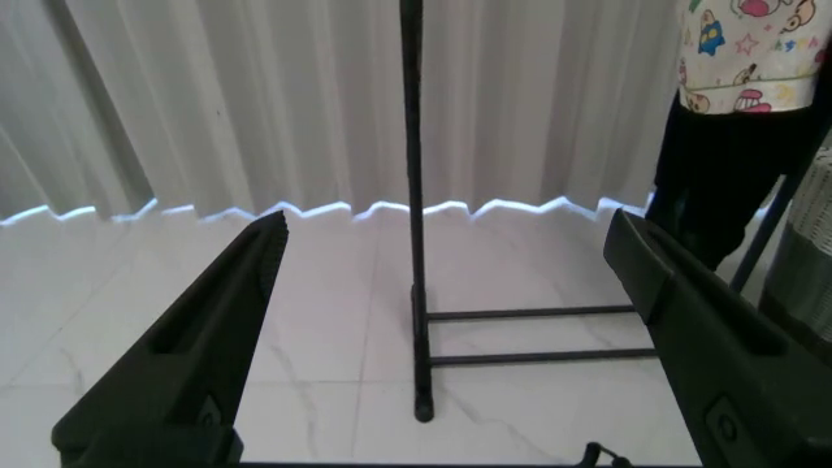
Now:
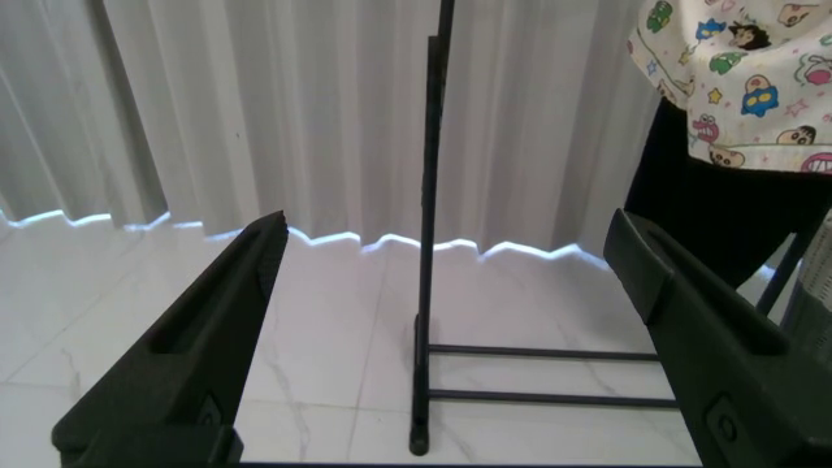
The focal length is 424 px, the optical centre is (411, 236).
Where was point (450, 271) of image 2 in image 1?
[443, 233]
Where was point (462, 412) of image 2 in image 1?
[463, 377]
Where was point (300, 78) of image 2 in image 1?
[273, 50]
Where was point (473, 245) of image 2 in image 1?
[464, 205]
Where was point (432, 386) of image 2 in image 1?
[433, 354]
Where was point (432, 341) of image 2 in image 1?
[430, 310]
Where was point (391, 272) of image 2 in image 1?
[385, 240]
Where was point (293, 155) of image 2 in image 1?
[274, 131]
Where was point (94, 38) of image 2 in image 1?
[48, 22]
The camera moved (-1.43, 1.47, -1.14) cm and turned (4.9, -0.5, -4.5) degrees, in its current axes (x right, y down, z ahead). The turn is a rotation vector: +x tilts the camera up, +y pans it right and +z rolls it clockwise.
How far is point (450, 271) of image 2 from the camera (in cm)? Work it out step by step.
Match in image 1: (443, 233)
Lens distortion: small
Without the rotation = (443, 233) rotated by (-4.9, 0.5, 4.5) degrees = (446, 272)
Parallax in x = 446 − 450 = -4 px, too small to triangulate
Estimated depth ≈ 138.7 cm
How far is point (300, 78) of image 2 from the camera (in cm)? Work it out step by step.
Match in image 1: (273, 50)
Lens distortion: small
Without the rotation = (273, 50) rotated by (-4.9, 0.5, 4.5) degrees = (295, 83)
Parallax in x = 295 − 300 = -5 px, too small to triangulate
Estimated depth ≈ 128.1 cm
